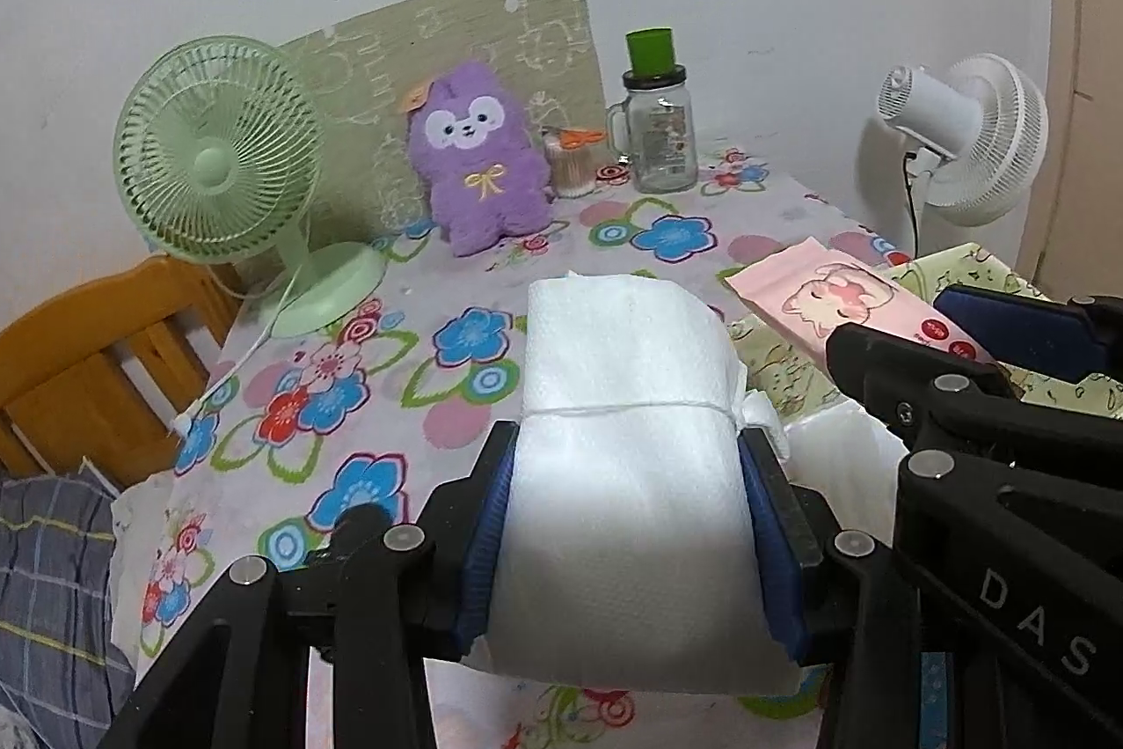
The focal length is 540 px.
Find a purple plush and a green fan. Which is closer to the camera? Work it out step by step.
Purple plush: at (474, 156), depth ≈ 54.8 cm
Green fan: at (220, 128), depth ≈ 34.5 cm
Compare the depths: 34.5 < 54.8
Closer to the camera: green fan
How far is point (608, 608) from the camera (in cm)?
8.0
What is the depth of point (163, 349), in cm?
57.5
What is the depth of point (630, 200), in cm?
62.1
